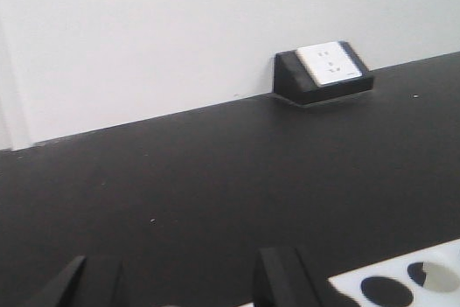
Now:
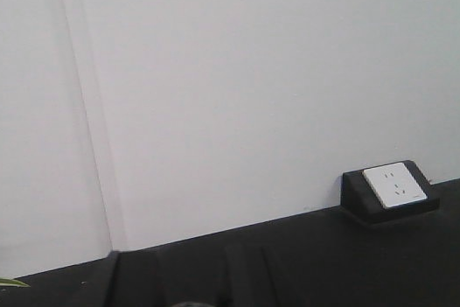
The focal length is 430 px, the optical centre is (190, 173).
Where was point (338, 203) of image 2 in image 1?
[270, 90]
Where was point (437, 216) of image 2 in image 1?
[371, 95]
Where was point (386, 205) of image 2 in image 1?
[319, 83]
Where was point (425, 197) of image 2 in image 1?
[359, 74]
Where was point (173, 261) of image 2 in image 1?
[86, 148]
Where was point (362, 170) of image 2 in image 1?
[295, 50]
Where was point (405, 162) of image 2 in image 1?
[339, 42]
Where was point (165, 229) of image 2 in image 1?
[76, 116]
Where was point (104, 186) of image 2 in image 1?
out of view
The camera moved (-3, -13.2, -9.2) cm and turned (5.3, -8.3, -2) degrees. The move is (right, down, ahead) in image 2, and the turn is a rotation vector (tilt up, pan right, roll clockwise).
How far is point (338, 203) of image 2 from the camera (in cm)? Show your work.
Match in image 1: (270, 90)
Lens distortion: small
Without the rotation = (270, 90) rotated by (-5.3, 8.3, 2) degrees = (337, 132)
Parallax in y = 132 - 203 = -71 px
Pixels from centre = 132 - 173 = -41 px
Depth = (focal length * move down - pixels from centre * move ahead) / parallax = (430 * (-13.2) - (-41) * (-9.2)) / (-71) = (-5676 - 377.2) / (-71) = -6053.2 / (-71) = 85.3 cm
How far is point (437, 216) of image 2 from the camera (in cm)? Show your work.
Match in image 1: (371, 95)
Lens distortion: small
Without the rotation = (371, 95) rotated by (-5.3, 8.3, 2) degrees = (449, 139)
Parallax in y = 139 - 216 = -77 px
Pixels from centre = 139 - 173 = -34 px
Depth = (focal length * move down - pixels from centre * move ahead) / parallax = (430 * (-13.2) - (-34) * (-9.2)) / (-77) = (-5676 - 312.8) / (-77) = -5988.8 / (-77) = 77.8 cm
